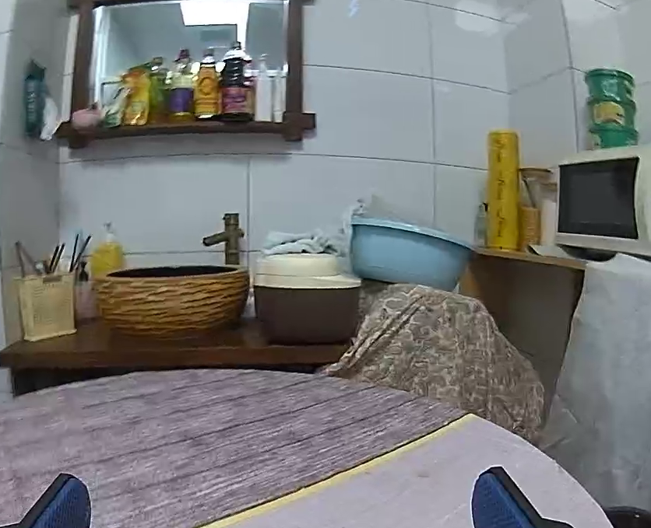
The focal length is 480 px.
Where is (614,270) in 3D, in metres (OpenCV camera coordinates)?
(0.593, -0.007, 0.848)

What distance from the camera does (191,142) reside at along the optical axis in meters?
1.38

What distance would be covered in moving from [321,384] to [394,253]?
48.6 centimetres

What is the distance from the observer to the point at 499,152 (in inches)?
52.81

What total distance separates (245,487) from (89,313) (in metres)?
0.97

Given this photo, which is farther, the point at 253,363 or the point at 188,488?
the point at 253,363

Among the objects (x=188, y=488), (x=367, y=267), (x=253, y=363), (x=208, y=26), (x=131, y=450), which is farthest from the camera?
(x=208, y=26)

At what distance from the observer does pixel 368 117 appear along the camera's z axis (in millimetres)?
1472

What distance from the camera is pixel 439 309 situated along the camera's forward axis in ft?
3.45

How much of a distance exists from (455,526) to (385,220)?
0.83 meters

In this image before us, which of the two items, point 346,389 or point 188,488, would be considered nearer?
point 188,488

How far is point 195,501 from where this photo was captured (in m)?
0.38

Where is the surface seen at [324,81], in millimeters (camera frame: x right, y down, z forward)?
(5, -584, 1438)

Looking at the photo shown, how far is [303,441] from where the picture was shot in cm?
52.1

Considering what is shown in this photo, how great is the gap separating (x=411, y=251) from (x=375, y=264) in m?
0.10

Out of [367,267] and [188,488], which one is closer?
[188,488]

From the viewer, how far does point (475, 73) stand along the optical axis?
5.009 feet

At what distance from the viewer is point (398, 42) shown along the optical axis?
4.829 ft

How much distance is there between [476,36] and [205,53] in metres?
0.93

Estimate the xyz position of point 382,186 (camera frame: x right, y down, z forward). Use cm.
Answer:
(18.2, -24.9, 149.5)

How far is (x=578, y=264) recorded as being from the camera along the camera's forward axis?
0.97 meters

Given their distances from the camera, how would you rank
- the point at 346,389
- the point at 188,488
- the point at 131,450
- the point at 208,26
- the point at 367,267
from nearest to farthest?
the point at 188,488, the point at 131,450, the point at 346,389, the point at 367,267, the point at 208,26

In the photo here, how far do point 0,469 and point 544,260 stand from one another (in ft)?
3.83
